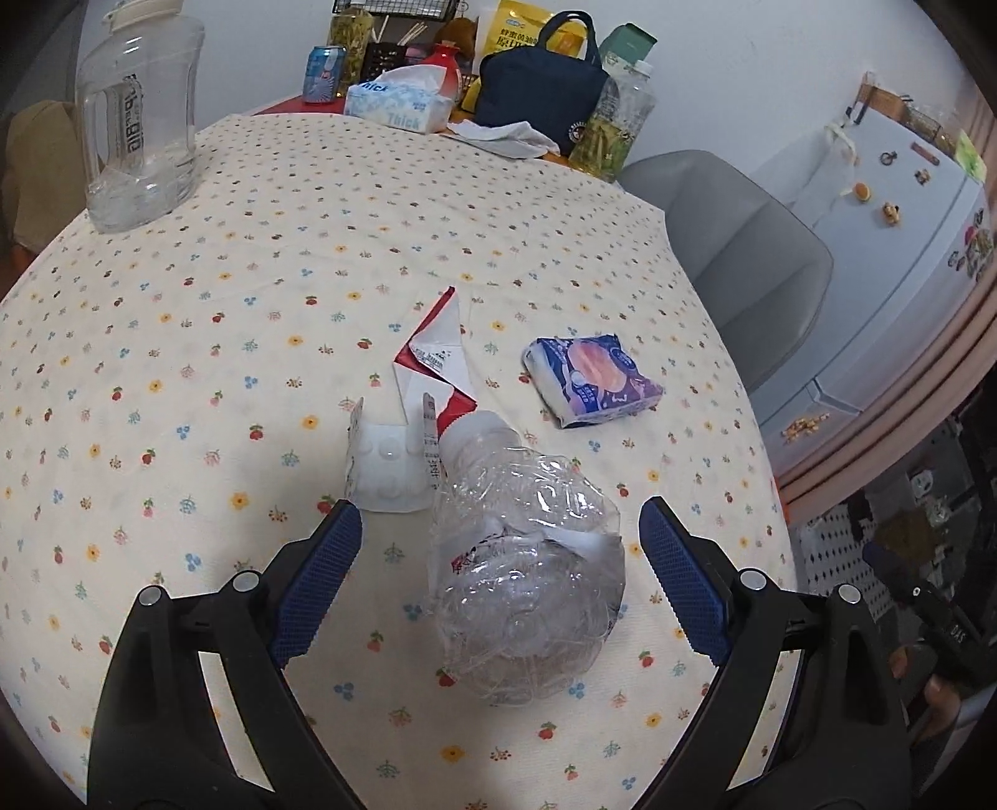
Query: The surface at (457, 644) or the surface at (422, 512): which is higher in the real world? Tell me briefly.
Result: The one that's higher is the surface at (457, 644).
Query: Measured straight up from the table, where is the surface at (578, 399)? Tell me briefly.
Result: Relative to the table, the height of the surface at (578, 399) is 1.9 cm.
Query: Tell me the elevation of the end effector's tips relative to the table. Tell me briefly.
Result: The tool tip's height over the table is 2.9 cm.
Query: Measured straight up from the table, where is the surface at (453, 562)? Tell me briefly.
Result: Relative to the table, the height of the surface at (453, 562) is 3.0 cm.
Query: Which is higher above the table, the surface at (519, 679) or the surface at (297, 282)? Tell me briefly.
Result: The one that's higher is the surface at (519, 679).
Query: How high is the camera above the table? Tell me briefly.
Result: The camera is 14.7 cm above the table.
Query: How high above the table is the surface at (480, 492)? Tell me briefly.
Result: Relative to the table, the height of the surface at (480, 492) is 3.7 cm.
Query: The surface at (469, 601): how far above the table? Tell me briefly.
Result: Measured up from the table, the surface at (469, 601) is at 2.9 cm.
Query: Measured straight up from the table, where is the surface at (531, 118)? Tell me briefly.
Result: Measured up from the table, the surface at (531, 118) is at 4.6 cm.
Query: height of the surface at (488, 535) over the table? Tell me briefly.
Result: The surface at (488, 535) is 3.6 cm above the table.
